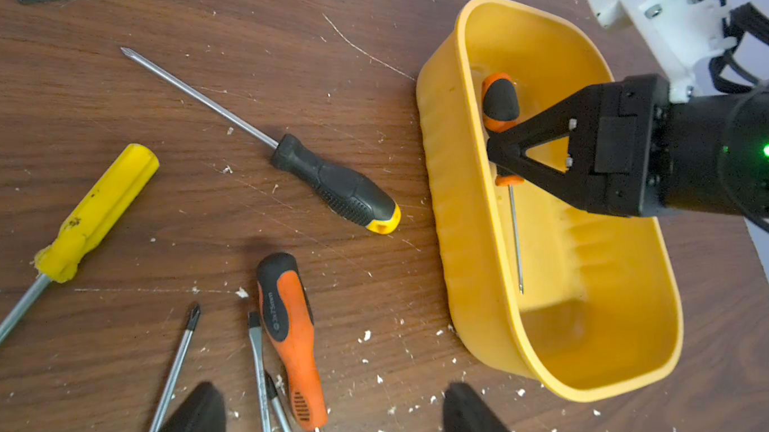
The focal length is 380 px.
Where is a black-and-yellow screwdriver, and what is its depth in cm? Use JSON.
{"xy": [356, 198], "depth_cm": 22.8}
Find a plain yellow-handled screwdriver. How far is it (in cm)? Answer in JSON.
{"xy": [135, 166], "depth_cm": 18.8}
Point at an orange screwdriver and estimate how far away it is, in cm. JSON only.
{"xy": [281, 292], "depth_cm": 19.5}
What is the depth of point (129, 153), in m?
0.19
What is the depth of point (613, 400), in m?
0.30
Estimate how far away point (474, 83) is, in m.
0.33
